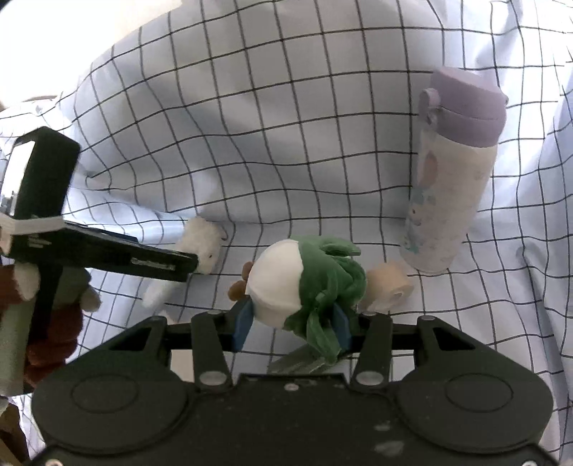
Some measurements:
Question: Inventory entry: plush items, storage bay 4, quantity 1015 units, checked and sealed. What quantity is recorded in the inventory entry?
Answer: 1015 units

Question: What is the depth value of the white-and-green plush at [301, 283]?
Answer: 12.1 cm

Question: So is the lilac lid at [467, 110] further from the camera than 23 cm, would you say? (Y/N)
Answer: N

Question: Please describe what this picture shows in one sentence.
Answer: A black gripper is positioned at a white-and-green soft item on a white cloth with a dark grid pattern, with a pale bottle with a purple lid and other small items nearby.

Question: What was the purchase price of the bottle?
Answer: The photo cannot tell.

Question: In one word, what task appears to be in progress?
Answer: Grasping

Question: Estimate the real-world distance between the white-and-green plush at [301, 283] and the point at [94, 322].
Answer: 29.9 cm

